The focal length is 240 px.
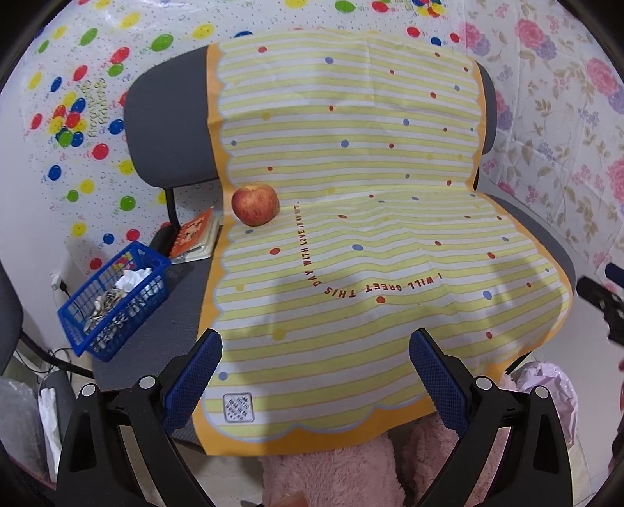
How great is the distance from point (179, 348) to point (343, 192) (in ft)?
1.282

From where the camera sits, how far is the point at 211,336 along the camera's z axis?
9.6cm

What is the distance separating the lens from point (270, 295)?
28.0cm

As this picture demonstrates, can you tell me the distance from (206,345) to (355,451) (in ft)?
0.618

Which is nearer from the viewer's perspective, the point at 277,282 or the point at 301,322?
the point at 301,322

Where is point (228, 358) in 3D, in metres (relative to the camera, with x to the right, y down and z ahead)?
(-0.087, 0.095, 0.222)

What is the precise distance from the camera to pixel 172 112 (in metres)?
0.308

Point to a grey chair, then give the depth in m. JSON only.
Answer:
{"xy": [167, 128], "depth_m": 0.321}

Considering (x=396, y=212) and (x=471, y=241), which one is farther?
(x=396, y=212)

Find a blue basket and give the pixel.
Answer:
[113, 300]

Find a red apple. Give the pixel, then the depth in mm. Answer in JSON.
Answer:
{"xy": [255, 204], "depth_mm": 368}

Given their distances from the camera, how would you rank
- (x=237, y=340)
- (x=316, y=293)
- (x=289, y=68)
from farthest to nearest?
(x=289, y=68)
(x=316, y=293)
(x=237, y=340)

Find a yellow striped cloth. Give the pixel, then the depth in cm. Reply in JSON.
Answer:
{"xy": [351, 234], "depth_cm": 34.2}

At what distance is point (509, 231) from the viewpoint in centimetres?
34.4

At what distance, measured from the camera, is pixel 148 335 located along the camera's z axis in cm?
23.9

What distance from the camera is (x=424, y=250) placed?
12.10 inches

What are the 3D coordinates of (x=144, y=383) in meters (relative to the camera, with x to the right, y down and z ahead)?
(-0.059, 0.041, 0.061)

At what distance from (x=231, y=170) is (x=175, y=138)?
128 mm

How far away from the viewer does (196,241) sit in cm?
34.0

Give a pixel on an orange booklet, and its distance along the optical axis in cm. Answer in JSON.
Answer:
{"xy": [195, 234], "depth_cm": 35.7}

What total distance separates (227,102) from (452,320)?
454 mm

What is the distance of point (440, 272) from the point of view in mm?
273
